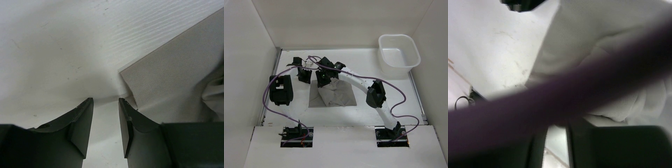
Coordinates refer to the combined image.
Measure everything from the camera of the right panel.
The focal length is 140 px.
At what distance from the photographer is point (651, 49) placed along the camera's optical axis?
0.177 meters

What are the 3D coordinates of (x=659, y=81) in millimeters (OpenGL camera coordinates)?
(133, 6, -183)

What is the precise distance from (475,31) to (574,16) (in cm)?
24.4

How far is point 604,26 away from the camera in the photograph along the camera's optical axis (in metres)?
0.198

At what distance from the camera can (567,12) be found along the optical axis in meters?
0.214

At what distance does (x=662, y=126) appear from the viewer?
0.699ft

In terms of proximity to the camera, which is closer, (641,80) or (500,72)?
(641,80)

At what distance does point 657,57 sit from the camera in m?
0.177

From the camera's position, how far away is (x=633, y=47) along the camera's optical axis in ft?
0.612

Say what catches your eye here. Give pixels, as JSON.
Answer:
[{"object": "purple cable", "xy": [563, 94]}]

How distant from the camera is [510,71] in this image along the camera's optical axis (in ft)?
1.036

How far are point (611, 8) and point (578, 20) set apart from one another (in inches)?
1.97

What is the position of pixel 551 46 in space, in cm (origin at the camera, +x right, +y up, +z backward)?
(-1.6, 6.9, -24.8)

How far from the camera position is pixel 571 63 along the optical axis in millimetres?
243

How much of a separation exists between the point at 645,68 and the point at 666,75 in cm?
2.6

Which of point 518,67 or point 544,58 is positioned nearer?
point 544,58

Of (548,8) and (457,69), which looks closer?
(548,8)

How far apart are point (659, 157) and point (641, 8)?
0.200 m
